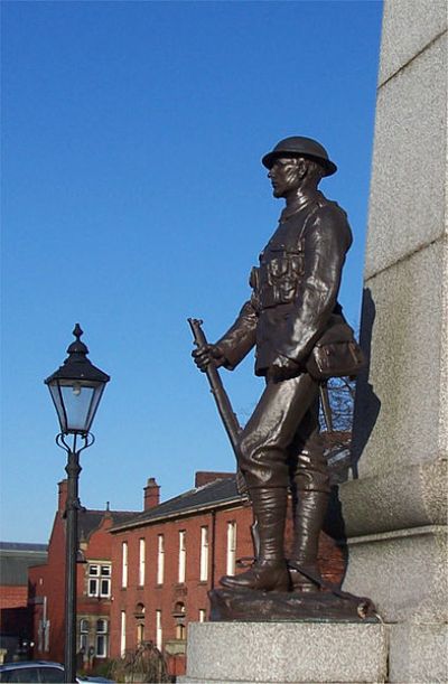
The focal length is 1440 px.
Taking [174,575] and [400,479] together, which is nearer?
[400,479]

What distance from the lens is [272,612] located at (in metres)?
6.63

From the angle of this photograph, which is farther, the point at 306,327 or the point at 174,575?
the point at 174,575

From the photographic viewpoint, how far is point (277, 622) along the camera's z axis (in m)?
6.52

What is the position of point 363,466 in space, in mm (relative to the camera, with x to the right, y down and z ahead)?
(742, 662, 7688)

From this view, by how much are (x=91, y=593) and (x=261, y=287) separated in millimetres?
67629

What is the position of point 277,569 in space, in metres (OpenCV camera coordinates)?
(0.26, 1.09, 6.95)

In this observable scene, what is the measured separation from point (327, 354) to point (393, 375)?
61 cm

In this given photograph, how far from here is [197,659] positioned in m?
6.86

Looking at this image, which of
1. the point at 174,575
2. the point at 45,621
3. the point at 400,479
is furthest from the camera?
the point at 45,621

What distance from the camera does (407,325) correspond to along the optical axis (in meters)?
7.41

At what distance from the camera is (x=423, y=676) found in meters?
6.37

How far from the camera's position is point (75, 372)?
11.5 m

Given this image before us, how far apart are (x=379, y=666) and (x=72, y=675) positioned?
4.71 m

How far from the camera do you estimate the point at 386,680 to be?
6.60 m

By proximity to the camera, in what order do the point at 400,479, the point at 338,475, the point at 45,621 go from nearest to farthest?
1. the point at 400,479
2. the point at 338,475
3. the point at 45,621

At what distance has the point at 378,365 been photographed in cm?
769

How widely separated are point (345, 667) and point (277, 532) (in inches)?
31.1

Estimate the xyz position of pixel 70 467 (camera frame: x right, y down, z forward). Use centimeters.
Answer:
(-124, 101, 1161)

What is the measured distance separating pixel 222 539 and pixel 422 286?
1652 inches

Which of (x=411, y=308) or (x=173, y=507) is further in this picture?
(x=173, y=507)

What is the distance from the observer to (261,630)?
21.3ft

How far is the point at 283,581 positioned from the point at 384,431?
39.2 inches
